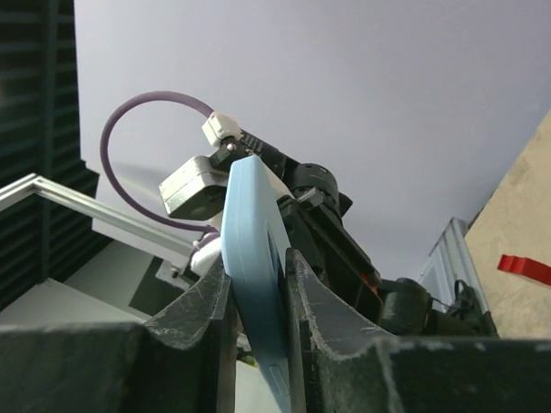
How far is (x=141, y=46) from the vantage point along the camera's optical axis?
0.819m

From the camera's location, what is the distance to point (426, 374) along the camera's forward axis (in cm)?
3.2

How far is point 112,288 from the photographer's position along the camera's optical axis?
3.454m

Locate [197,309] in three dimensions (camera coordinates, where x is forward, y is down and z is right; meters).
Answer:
(0.087, 0.023, -0.017)

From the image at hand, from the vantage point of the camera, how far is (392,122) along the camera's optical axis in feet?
2.357

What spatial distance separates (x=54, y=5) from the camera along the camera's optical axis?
226.2cm

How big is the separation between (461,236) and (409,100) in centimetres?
26.2

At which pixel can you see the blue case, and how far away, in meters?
(256, 222), 0.116 meters

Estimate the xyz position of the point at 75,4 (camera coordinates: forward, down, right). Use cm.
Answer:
(82.4, -42.9, -42.6)

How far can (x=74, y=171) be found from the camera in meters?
3.069

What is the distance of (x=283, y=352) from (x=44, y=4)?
2779mm

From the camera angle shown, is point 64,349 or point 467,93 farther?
point 467,93

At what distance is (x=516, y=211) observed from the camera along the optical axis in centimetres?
57.4

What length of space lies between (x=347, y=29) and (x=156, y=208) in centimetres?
68.2

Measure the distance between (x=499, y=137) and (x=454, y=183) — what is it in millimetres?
110

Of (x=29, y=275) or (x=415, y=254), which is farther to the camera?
(x=29, y=275)

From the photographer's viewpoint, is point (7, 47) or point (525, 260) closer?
point (525, 260)

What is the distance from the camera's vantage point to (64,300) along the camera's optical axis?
10.295 feet
